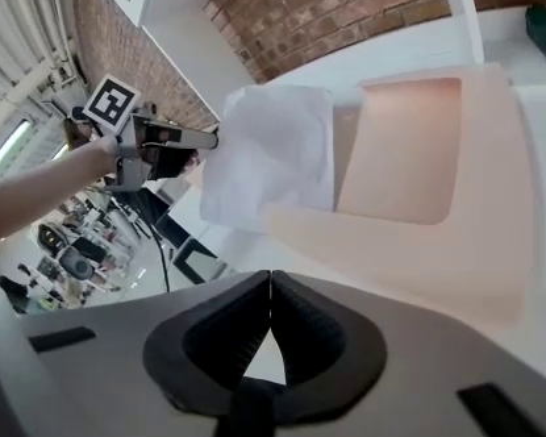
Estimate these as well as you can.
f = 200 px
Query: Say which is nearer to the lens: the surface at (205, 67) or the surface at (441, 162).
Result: The surface at (441, 162).
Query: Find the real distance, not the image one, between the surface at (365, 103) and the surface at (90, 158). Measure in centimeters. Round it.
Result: 49 cm.
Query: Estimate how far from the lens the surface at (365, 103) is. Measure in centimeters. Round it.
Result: 32 cm.
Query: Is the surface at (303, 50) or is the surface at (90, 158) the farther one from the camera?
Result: The surface at (303, 50).
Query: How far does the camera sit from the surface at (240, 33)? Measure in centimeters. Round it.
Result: 56 cm.
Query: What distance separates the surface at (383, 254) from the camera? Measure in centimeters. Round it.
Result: 13 cm.
